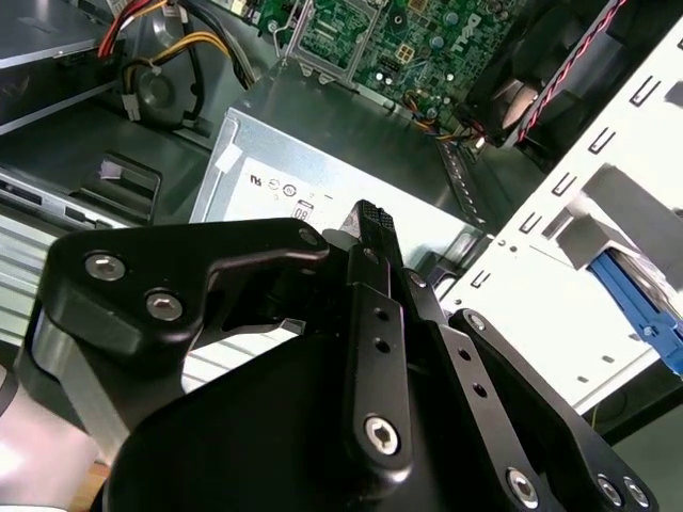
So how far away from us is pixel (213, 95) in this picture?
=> Roughly 13.1 inches from the viewpoint.
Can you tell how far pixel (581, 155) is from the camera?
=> The depth is 6.9 inches.
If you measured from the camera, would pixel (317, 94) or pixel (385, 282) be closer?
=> I'd say pixel (385, 282).
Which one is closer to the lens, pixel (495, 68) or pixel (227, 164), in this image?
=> Pixel (227, 164), I think.
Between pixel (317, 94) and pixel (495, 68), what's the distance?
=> It comes to 4.3 inches.
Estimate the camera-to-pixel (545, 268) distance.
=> The camera is 16.3 inches from pixel (545, 268).
